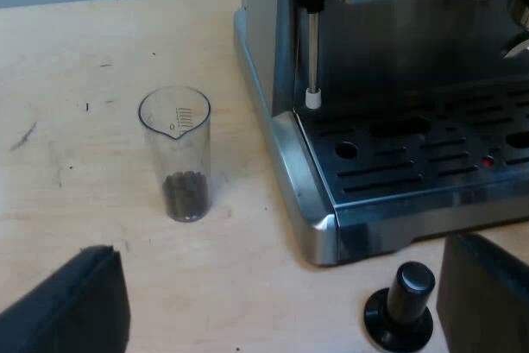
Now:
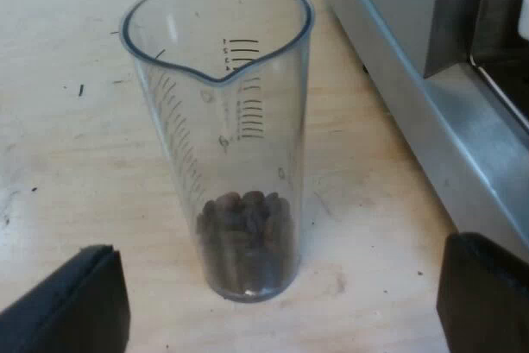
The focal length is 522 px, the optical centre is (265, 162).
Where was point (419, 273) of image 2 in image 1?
[265, 208]
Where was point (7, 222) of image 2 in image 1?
[60, 185]
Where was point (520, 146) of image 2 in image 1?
[303, 153]
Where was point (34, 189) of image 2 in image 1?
[70, 167]
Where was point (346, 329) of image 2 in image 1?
[230, 232]
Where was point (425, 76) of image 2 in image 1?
[272, 116]
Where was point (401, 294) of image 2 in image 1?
[256, 218]
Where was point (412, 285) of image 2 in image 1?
[262, 213]
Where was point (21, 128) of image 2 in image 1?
[55, 131]
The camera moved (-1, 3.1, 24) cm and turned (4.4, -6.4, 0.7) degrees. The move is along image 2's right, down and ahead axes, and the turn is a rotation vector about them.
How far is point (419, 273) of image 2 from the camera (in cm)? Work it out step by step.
Match in image 1: (265, 208)
Lens distortion: small
With the camera's turn undone = (265, 208) rotated by (-4.4, 6.4, -0.7) degrees = (325, 249)
Parallax in x = 325 - 419 = -94 px
Pixels from centre = 325 - 265 = 60 px
Depth = (focal length · move right - pixels from centre · move ahead) / parallax = (522 · (-1) - 60 · 24) / (-94) = (-522 - 1440) / (-94) = -1962 / (-94) = 20.9 cm
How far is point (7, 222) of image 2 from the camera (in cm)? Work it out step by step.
Match in image 1: (60, 185)
Lens distortion: small
With the camera's turn undone = (60, 185) rotated by (-4.4, 6.4, -0.7) degrees = (124, 226)
Parallax in x = 124 - 7 = 117 px
Pixels from centre = 124 - 265 = -141 px
Depth = (focal length · move right - pixels from centre · move ahead) / parallax = (522 · (-1) - (-141) · 24) / 117 = (-522 - (-3384)) / 117 = 2862 / 117 = 24.5 cm
